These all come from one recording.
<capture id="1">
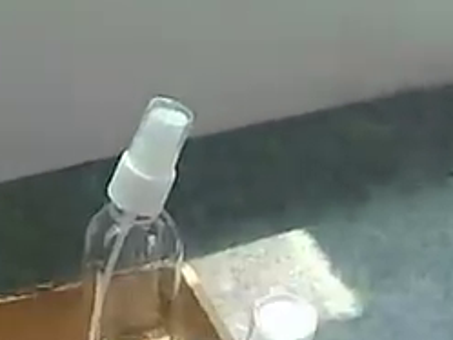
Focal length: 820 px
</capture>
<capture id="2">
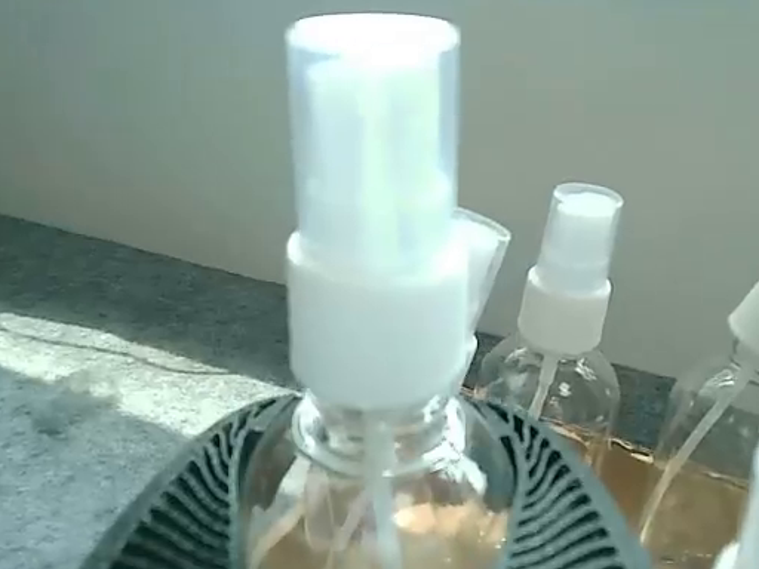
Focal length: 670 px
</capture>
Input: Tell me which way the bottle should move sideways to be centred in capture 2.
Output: left
